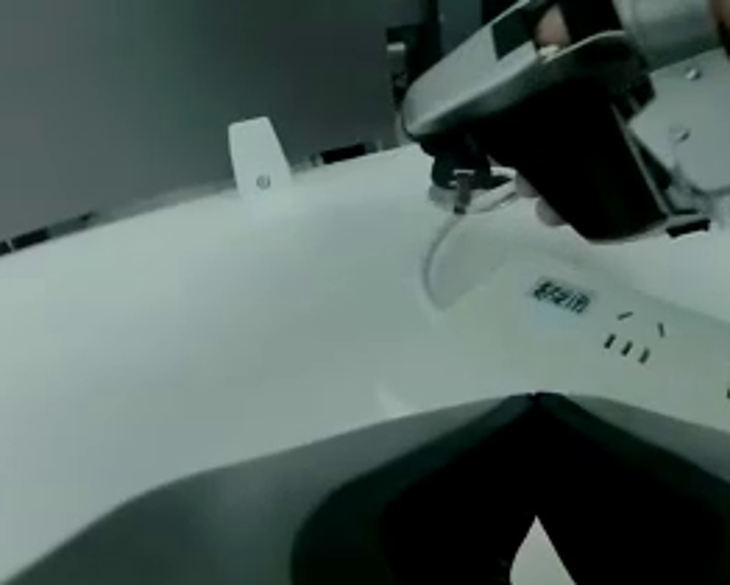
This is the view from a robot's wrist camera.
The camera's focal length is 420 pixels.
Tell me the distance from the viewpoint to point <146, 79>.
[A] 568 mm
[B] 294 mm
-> [B]
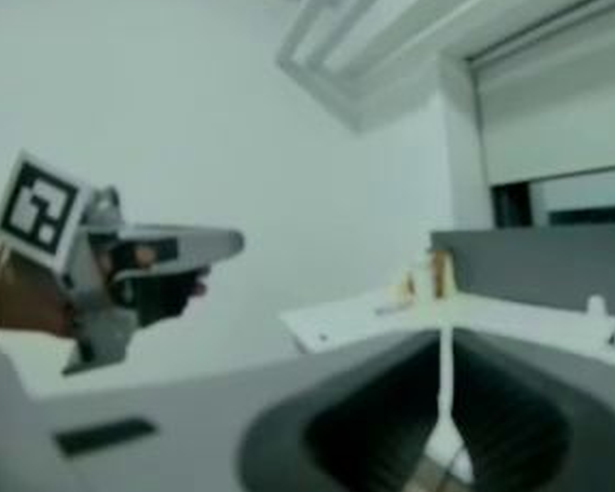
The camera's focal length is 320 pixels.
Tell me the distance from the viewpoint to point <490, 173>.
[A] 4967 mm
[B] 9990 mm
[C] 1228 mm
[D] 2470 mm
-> [C]
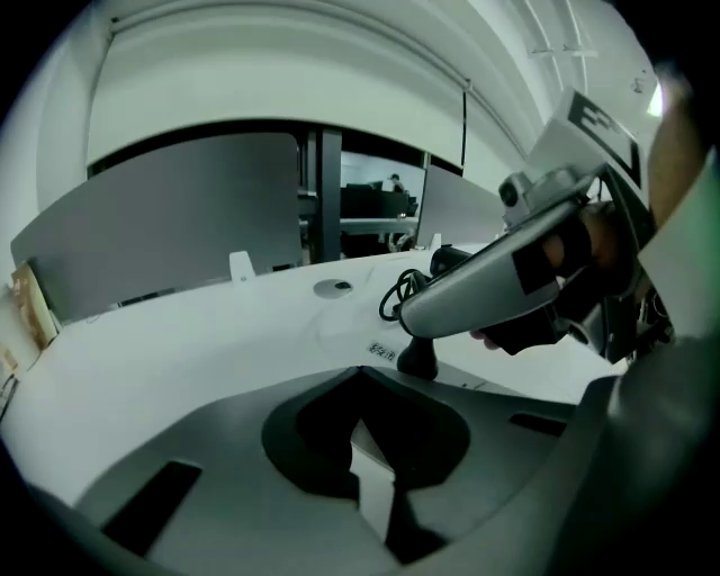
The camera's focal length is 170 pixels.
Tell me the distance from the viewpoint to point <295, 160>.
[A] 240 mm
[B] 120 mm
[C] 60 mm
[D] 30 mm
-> [A]
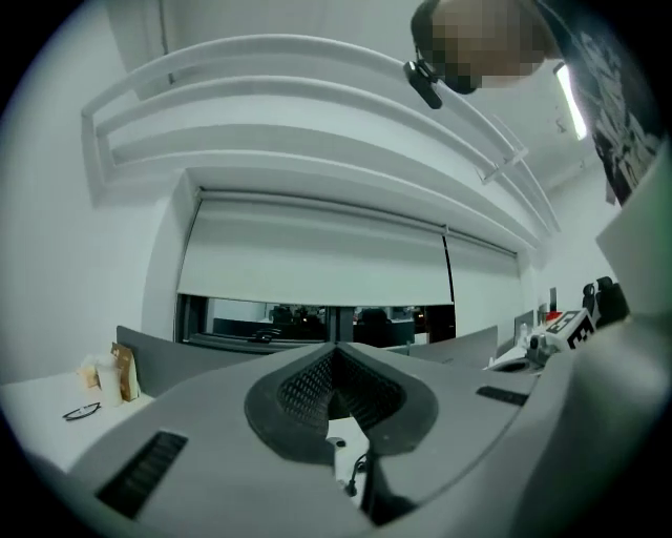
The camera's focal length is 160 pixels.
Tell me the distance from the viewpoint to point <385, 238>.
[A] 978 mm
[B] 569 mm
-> [A]
